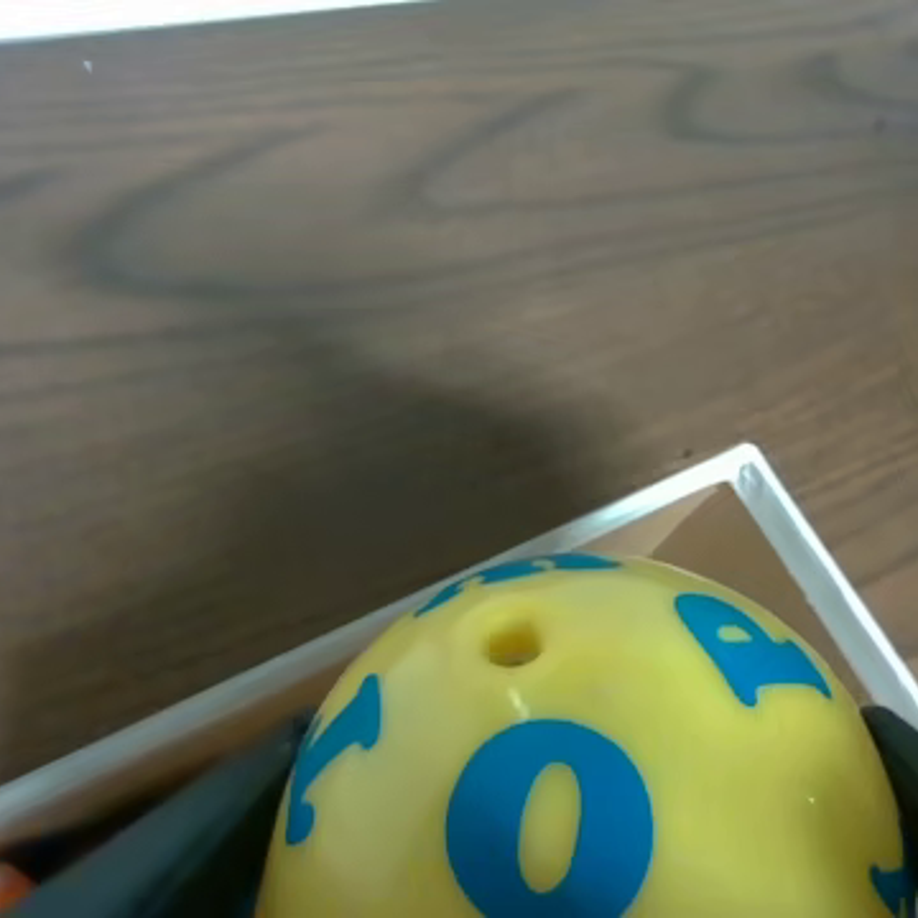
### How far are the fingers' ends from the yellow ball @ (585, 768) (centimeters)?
About 2.9 centimeters

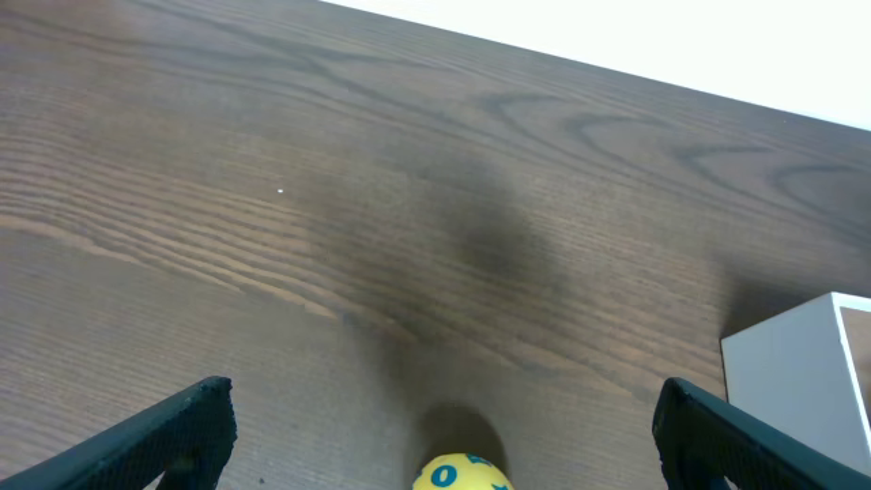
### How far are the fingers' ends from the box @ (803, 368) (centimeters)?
About 28.8 centimeters

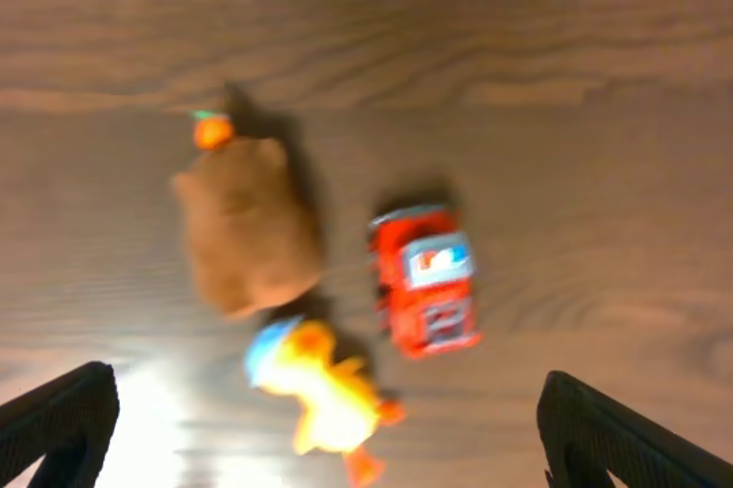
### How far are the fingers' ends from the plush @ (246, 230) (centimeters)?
About 17.9 centimeters

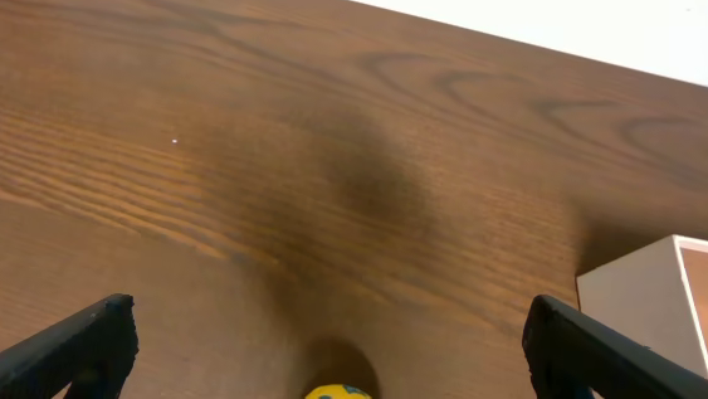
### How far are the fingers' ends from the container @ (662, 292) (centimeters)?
About 28.6 centimeters

